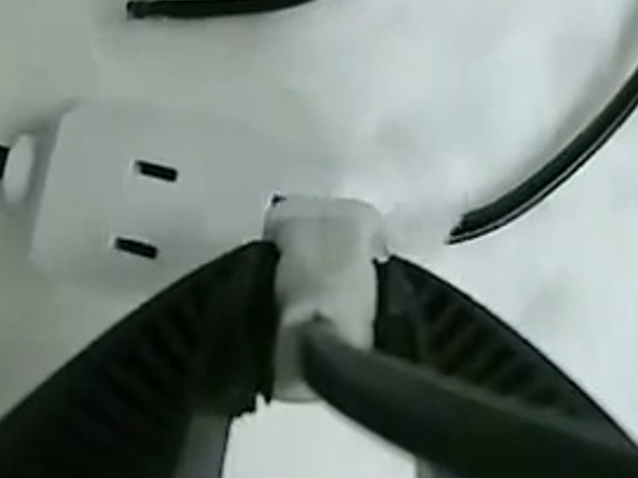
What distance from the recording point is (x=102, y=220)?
0.173m

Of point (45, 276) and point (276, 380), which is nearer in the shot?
point (276, 380)

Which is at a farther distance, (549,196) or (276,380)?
(549,196)

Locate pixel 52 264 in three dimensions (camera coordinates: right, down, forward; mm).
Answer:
(-43, 4, 176)

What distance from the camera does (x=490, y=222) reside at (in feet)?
0.581

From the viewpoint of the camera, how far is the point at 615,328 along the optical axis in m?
0.178

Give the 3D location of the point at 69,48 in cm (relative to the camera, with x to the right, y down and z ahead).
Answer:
(-4.2, -3.2, 18.1)

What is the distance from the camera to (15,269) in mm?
184

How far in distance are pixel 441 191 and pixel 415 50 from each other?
2.4 cm

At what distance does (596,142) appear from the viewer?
6.87 inches

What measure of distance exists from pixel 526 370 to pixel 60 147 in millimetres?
91

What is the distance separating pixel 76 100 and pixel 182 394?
85 millimetres

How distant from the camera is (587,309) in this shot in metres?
0.179

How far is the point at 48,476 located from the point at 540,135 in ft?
0.350

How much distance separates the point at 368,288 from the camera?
0.434 ft

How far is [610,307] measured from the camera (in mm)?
178

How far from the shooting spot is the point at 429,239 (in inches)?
7.06

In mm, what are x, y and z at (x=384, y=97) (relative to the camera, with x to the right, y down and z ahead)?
(11, -24, 178)

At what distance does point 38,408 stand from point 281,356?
0.103 feet

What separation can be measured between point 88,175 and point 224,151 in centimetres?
2.2

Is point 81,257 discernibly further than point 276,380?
Yes
